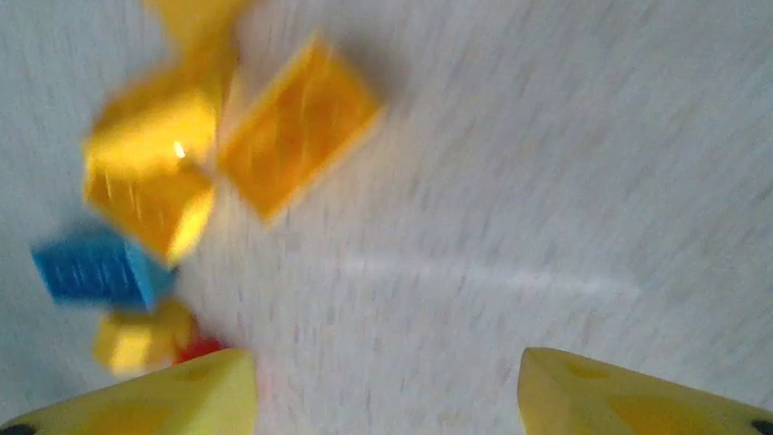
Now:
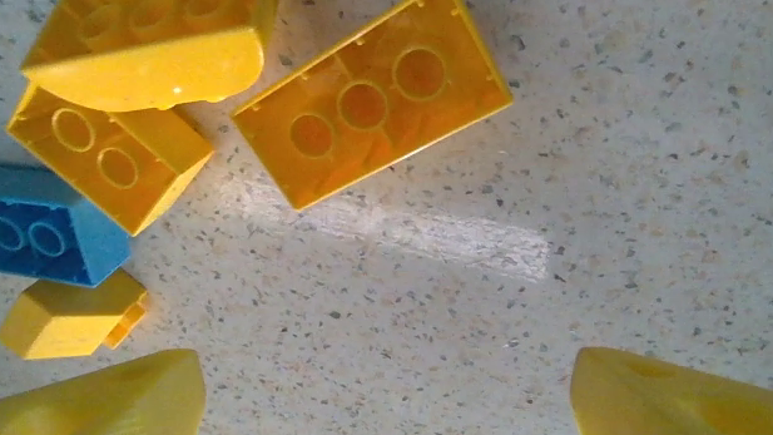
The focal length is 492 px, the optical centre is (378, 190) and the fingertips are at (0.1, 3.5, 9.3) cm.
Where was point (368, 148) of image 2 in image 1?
[301, 167]
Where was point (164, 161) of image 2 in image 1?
[174, 202]
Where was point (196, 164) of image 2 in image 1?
[203, 204]
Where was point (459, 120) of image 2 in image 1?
[352, 135]
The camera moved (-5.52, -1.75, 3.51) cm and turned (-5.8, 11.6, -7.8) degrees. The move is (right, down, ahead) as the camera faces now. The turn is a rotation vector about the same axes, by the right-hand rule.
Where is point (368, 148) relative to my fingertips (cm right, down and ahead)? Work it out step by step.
Match in image 1: (301, 167)
Lens distortion: small
Without the rotation = (301, 167) rotated by (5.8, -11.6, 7.8) degrees = (201, 96)
Parallax in x = 201 − 368 = -167 px
Pixels from centre = 201 − 378 = -177 px
Depth = (focal length × move right − pixels from centre × move ahead) / parallax = (492 × (-5.52) − (-177) × 3.51) / (-167) = (-2715.84 − (-621.27)) / (-167) = -2094.57 / (-167) = 12.5 cm
Right of the camera = (x − centre x) × depth / focal length = (368 − 378) × 12.5 / 492 = -0.3 cm
Down from the camera = (y − centre y) × depth / focal length = (148 − 190) × 12.5 / 492 = -1.1 cm
Offset = (right, down, depth) − fingertips = (-0.3, -1.1, 12.5) − (0.1, 3.5, 9.3) = (-0.4, -4.6, 3.2) cm
Between the fingers? no
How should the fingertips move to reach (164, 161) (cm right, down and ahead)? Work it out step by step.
Match in image 1: (174, 202)
Lens distortion: small
Without the rotation = (174, 202) rotated by (5.8, -11.6, 7.8) degrees = (47, 112)
Parallax in x = 47 − 164 = -117 px
Pixels from centre = 47 − 378 = -331 px
Depth = (focal length × move right − pixels from centre × move ahead) / parallax = (492 × (-5.52) − (-331) × 3.51) / (-117) = (-2715.84 − (-1161.81)) / (-117) = -1554.03 / (-117) = 13.3 cm
Right of the camera = (x − centre x) × depth / focal length = (164 − 378) × 13.3 / 492 = -5.8 cm
Down from the camera = (y − centre y) × depth / focal length = (161 − 190) × 13.3 / 492 = -0.8 cm
Offset = (right, down, depth) − fingertips = (-5.8, -0.8, 13.3) − (0.1, 3.5, 9.3) = (-5.9, -4.3, 4.0) cm
Between the fingers? no
